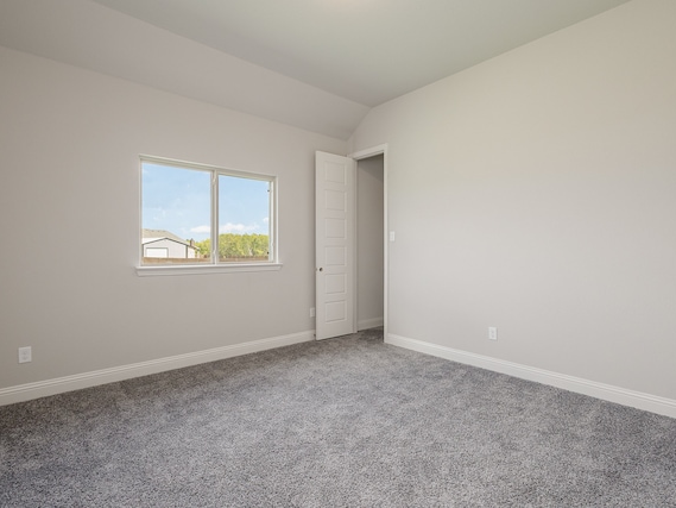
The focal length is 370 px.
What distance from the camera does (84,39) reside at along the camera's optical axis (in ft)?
8.95

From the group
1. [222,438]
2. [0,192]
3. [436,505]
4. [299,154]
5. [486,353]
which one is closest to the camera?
[436,505]

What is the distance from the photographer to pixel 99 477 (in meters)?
1.81

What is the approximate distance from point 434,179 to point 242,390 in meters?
2.73

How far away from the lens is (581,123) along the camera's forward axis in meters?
2.79

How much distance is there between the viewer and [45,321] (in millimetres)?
2814

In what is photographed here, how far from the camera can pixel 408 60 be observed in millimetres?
3351

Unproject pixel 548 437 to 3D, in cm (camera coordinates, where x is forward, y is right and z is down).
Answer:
(216, 125, 108)

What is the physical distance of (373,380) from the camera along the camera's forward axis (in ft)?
10.3

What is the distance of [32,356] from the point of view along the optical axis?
9.08 ft

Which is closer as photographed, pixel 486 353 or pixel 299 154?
pixel 486 353

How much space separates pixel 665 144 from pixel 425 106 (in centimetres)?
210

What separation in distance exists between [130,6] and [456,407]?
364 cm

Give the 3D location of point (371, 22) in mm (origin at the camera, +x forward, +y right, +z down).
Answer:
(2804, 256, -1775)

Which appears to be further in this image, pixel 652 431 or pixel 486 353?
pixel 486 353

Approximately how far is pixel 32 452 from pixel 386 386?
2.30 metres

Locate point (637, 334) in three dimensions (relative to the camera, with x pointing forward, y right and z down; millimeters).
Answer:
(2552, 2097, 566)

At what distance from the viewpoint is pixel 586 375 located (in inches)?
110

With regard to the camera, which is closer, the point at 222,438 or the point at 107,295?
the point at 222,438

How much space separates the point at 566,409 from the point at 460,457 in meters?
1.09

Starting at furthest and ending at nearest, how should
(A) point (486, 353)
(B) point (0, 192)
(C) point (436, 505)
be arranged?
1. (A) point (486, 353)
2. (B) point (0, 192)
3. (C) point (436, 505)

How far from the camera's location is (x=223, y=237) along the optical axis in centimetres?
390

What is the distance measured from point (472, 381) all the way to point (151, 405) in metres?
2.52
